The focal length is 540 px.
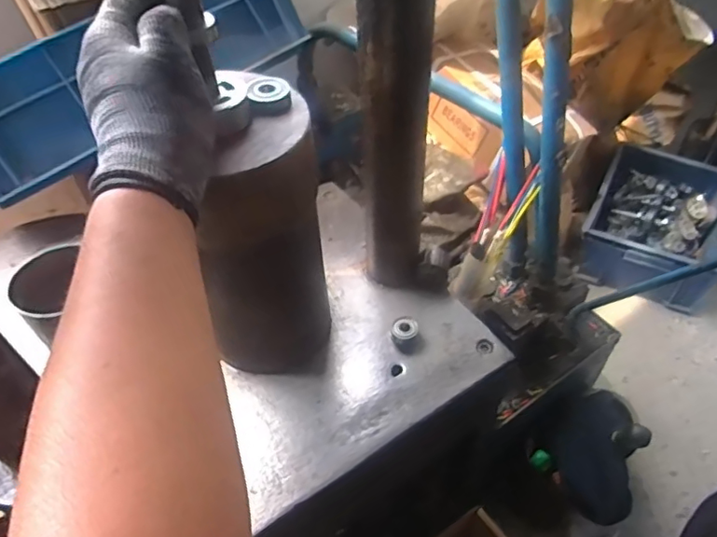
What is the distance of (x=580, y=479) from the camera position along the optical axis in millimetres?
711

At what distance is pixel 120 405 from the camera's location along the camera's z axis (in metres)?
0.23

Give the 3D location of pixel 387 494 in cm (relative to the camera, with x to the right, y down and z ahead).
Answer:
(4.3, 32.9, 76.3)

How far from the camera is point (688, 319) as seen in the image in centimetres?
112.2

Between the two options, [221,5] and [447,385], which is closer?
[447,385]

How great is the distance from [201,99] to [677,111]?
4.465ft

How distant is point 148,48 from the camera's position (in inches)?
13.12

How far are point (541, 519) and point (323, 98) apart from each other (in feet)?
2.58

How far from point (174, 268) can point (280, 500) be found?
0.917 feet

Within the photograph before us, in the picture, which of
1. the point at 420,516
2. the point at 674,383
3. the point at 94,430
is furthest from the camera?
the point at 674,383

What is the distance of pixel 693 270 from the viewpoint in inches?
19.64

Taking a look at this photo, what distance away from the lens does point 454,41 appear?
119.0 cm

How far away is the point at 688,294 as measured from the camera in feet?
3.76

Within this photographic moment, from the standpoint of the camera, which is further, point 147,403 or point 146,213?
point 146,213

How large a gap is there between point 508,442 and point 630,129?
3.024ft

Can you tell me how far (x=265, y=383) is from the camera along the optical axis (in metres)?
0.56

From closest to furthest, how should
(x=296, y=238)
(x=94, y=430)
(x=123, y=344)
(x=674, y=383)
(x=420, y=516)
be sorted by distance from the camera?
(x=94, y=430) → (x=123, y=344) → (x=296, y=238) → (x=420, y=516) → (x=674, y=383)

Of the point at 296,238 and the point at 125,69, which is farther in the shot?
the point at 296,238

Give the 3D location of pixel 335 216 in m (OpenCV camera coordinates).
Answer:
(-0.028, -0.068, 0.744)

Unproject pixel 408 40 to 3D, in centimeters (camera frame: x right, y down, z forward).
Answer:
(4.4, -18.7, 46.3)

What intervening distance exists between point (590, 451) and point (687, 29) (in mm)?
824

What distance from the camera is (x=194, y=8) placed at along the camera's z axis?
383 millimetres

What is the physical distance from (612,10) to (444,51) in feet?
1.19
